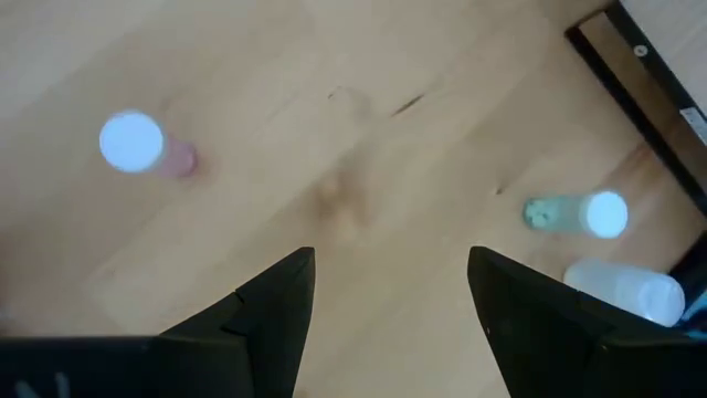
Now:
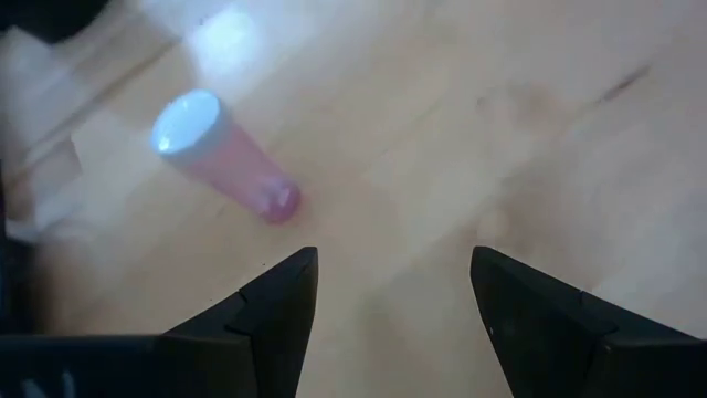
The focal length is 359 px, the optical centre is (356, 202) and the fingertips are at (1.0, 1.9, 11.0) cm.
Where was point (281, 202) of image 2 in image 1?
[186, 168]
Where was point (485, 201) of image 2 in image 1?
[328, 169]
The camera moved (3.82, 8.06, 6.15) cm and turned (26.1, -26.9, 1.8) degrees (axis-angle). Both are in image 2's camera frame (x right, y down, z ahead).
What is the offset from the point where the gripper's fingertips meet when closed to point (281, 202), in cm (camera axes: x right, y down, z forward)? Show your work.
Same point in image 1: (186, 168)
Lens distortion: small
Without the rotation = (186, 168) rotated by (-26.1, 26.9, -1.8) degrees = (366, 338)
Disparity in y = 338 - 202 = 136 px
Pixels from centre = 338 - 202 = 136 px
Depth = (focal length * move down - pixels from centre * move ahead) / disparity = (359 * 8.06 - 136 * 6.15) / 136 = (2893.54 - 836.4) / 136 = 2057.14 / 136 = 15.1 cm
Right of the camera = (x - centre x) * depth / focal length = (281 - 356) * 15.1 / 359 = -3.2 cm
Down from the camera = (y - centre y) * depth / focal length = (202 - 202) * 15.1 / 359 = 0.0 cm
From the fingertips = (right, down, depth) - fingertips = (-3.2, 0.0, 15.1) - (1.0, 1.9, 11.0) = (-4.2, -1.9, 4.1) cm
Would closing now pinch that exact spot? no
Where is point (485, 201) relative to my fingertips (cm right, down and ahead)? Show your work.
Same point in image 1: (328, 169)
Lens distortion: small
Without the rotation = (328, 169) rotated by (-26.1, 26.9, -1.8) degrees = (514, 345)
Disparity in y = 345 - 201 = 144 px
Pixels from centre = 345 - 202 = 143 px
Depth = (focal length * move down - pixels from centre * move ahead) / disparity = (359 * 8.06 - 143 * 6.15) / 144 = (2893.54 - 879.45) / 144 = 2014.09 / 144 = 14.0 cm
Right of the camera = (x - centre x) * depth / focal length = (485 - 356) * 14.0 / 359 = 5.0 cm
Down from the camera = (y - centre y) * depth / focal length = (201 - 202) * 14.0 / 359 = 0.0 cm
From the fingertips = (right, down, depth) - fingertips = (5.0, 0.0, 14.0) - (1.0, 1.9, 11.0) = (4.0, -1.9, 3.0) cm
Would closing now pinch that exact spot? no
